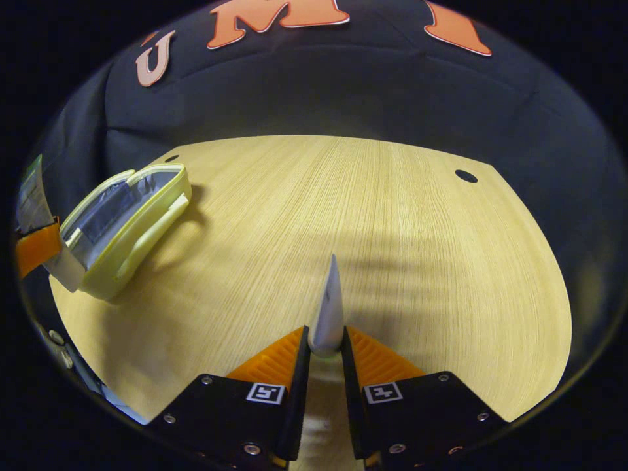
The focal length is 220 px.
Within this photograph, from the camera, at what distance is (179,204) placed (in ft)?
0.87

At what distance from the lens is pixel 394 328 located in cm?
16.6

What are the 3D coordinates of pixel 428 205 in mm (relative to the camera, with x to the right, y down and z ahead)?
(177, -55, 288)

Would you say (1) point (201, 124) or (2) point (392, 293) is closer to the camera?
(2) point (392, 293)

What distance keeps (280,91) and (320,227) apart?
0.42 m

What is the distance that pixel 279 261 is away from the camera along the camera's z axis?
0.763 ft

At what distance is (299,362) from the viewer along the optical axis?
0.312 feet

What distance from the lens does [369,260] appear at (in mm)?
224

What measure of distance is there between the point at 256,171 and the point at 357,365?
1.316ft

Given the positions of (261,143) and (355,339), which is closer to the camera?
(355,339)

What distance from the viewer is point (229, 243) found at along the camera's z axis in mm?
260

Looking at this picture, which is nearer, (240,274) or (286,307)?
(286,307)

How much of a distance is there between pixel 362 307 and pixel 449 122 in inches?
19.30

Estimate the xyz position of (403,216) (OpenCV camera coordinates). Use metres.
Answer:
(0.124, -0.030, 0.271)

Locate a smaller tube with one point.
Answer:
(330, 311)

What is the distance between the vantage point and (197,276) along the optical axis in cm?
22.2

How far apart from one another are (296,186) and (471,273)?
29.8 cm

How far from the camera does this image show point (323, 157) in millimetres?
415
